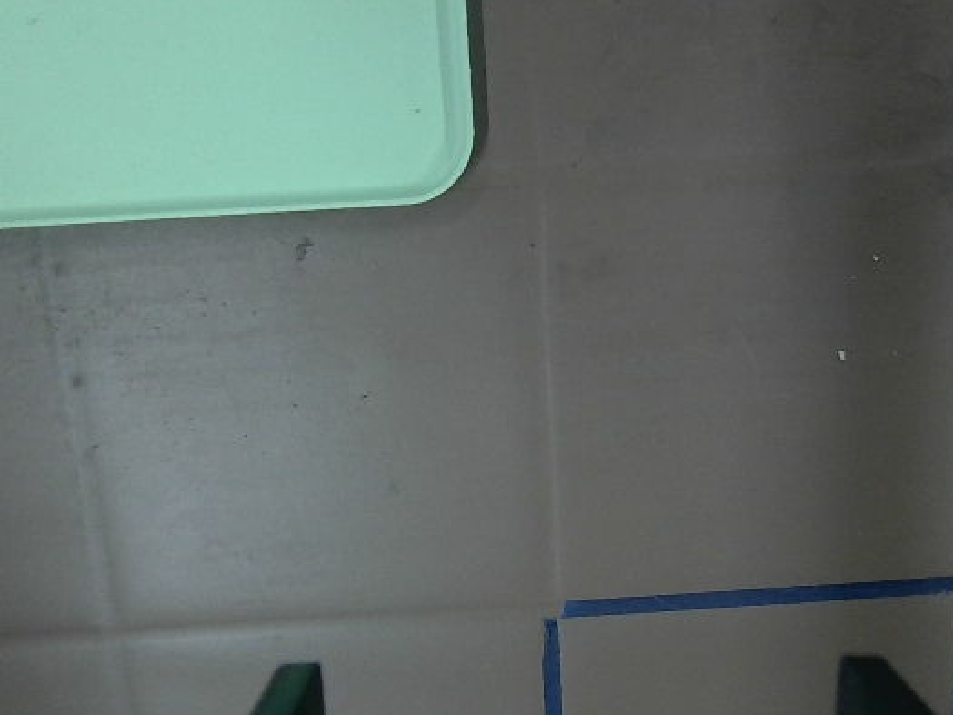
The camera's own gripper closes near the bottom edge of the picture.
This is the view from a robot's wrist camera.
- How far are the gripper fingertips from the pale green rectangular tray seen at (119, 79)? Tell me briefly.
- Around 0.380 m, I'd say.
